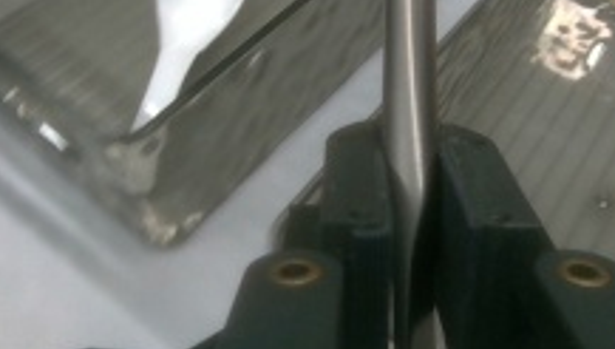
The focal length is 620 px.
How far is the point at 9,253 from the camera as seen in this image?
0.787ft

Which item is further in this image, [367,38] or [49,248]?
[367,38]

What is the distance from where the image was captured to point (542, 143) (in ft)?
0.90

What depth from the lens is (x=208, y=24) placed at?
28.3 centimetres

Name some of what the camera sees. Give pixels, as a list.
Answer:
- metal rod [406,4]

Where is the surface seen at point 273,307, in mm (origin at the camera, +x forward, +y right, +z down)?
(65, -3, 14)

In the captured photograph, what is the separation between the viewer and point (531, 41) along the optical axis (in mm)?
307

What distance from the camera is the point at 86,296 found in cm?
23.2

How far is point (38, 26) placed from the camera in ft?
0.98

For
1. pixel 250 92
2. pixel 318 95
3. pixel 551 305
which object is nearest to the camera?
pixel 551 305

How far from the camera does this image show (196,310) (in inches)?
9.07

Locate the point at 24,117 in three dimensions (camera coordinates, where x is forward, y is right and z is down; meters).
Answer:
(0.234, -0.104, -0.021)

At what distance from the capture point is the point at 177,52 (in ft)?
0.90

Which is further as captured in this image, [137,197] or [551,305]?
[137,197]

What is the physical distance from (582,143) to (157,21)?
0.690 ft

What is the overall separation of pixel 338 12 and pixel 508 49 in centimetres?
11.0

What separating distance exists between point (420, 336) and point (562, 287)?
27 millimetres

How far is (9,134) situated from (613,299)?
10.18 inches
